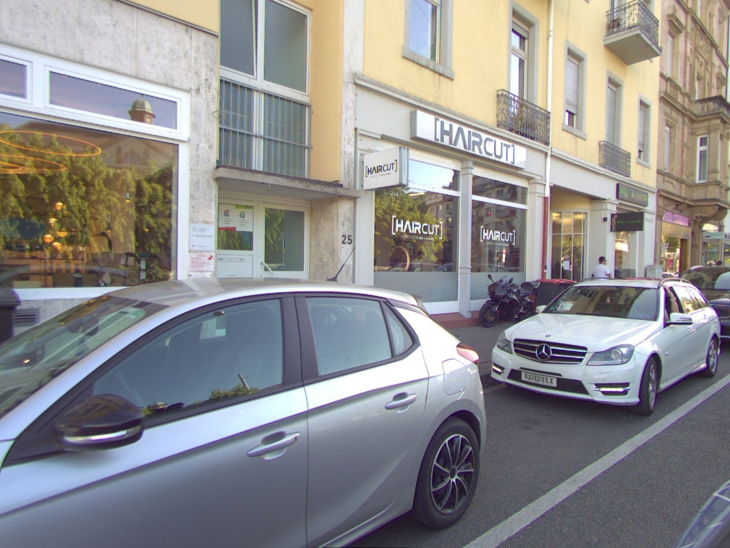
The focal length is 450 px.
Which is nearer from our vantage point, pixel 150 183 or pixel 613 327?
pixel 613 327

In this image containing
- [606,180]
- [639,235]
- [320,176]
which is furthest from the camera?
[639,235]

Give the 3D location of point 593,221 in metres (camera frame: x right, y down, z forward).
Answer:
(7.82, -1.72, 15.52)

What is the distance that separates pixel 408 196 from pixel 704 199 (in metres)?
14.8

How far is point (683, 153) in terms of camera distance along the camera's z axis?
20.1m

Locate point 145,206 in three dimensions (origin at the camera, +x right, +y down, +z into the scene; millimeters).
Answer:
(-3801, -1126, 7802)

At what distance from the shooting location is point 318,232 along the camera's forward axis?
26.8ft

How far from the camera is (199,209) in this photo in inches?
239

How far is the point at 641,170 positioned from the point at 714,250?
13.3 m

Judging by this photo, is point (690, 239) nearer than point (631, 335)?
No

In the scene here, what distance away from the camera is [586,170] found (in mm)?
13871

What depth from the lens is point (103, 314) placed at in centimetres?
195

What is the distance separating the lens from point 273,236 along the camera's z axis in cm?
936

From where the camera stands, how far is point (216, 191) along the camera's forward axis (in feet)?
20.5

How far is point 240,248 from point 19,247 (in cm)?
303

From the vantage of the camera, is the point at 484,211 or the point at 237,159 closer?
the point at 237,159

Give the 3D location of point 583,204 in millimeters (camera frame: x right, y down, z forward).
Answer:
(7369, -2242, 15279)

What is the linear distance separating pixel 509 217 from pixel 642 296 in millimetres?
5899

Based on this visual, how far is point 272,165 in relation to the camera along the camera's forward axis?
25.1ft

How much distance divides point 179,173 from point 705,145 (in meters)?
24.1

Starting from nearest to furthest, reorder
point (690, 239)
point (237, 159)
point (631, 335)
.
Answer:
point (631, 335) → point (237, 159) → point (690, 239)

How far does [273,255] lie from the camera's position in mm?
9373

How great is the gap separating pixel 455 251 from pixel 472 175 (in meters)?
1.69
